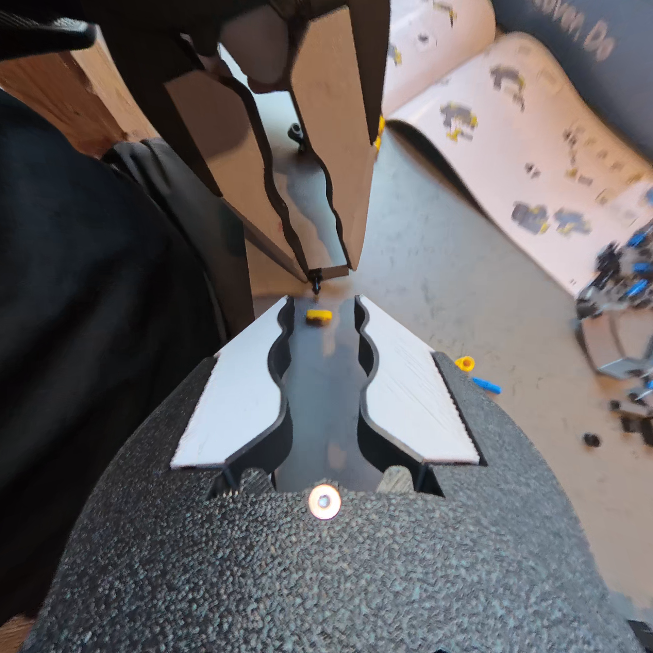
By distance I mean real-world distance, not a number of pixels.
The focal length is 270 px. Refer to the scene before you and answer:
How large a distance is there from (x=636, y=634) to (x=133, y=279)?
311mm

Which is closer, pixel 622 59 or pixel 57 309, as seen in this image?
pixel 57 309

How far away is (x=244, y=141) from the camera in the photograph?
11.1cm

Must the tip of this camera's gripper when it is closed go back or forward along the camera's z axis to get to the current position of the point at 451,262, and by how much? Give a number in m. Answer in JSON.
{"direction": "forward", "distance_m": 0.028}

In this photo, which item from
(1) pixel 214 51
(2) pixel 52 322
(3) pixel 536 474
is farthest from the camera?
(2) pixel 52 322

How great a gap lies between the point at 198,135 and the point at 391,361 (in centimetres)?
11.5

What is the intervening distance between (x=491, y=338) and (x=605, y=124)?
0.206 meters

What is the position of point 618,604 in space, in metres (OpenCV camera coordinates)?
(0.151, 0.144, 0.142)

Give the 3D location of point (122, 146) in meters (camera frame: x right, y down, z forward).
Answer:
(-0.214, -0.189, 0.287)

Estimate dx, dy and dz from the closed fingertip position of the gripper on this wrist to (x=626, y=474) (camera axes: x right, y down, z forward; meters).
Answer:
(0.172, 0.099, 0.004)

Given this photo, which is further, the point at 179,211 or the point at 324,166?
the point at 179,211

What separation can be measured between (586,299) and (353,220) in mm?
160

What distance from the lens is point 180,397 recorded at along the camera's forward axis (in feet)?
0.255

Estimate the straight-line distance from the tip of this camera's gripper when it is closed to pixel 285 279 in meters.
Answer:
0.034

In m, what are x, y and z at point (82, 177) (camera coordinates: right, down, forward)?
(-0.152, -0.094, 0.171)

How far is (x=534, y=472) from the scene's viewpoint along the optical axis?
0.061 m

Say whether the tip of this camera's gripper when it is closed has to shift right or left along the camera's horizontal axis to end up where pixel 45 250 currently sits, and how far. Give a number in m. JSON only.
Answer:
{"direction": "left", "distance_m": 0.139}

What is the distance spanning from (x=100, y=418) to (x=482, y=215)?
0.265 meters

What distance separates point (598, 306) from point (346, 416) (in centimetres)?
16.4

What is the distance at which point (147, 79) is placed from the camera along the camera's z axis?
0.317 feet

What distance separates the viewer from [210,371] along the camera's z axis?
87mm

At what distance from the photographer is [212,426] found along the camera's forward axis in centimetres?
7.0

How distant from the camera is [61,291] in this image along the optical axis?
137 mm

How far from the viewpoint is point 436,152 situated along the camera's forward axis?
0.199 m

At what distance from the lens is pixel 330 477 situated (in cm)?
14.7

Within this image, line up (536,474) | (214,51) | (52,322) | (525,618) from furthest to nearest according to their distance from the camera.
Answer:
1. (52,322)
2. (214,51)
3. (536,474)
4. (525,618)

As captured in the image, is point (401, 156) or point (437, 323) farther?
point (401, 156)
